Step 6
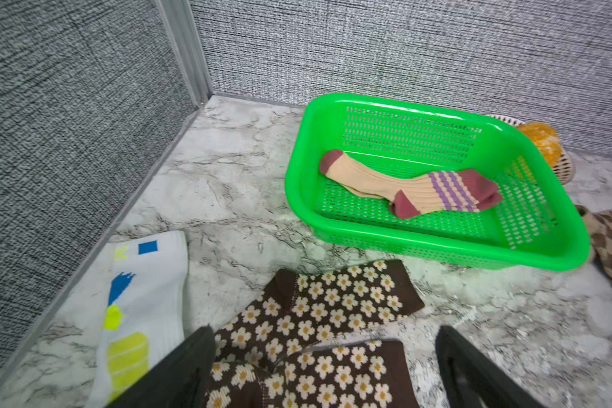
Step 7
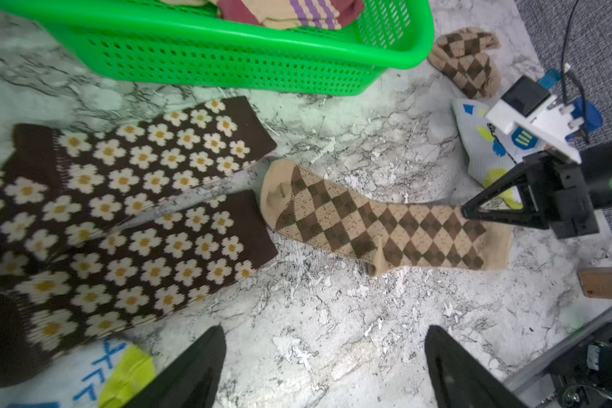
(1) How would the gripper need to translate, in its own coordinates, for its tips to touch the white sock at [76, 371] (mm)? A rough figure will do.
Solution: left by 164 mm, down by 72 mm, forward by 27 mm
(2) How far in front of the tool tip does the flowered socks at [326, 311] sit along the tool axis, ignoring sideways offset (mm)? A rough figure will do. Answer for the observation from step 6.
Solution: 136 mm
